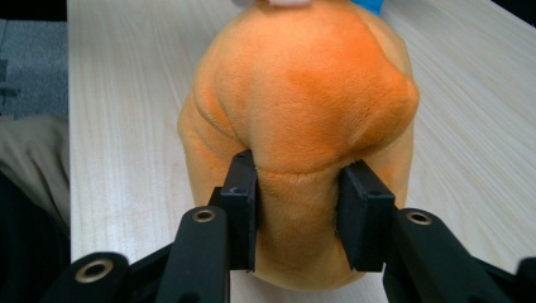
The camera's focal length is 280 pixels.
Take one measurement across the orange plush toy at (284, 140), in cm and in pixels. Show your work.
Real size ~ 9.5 cm
Edges: (179, 128), (411, 155)
Apparent size = sqrt((411 - 179)**2 + (155 - 128)**2) = 234 px
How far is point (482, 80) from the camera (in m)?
0.30
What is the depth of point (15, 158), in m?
0.28
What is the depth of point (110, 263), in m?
0.06
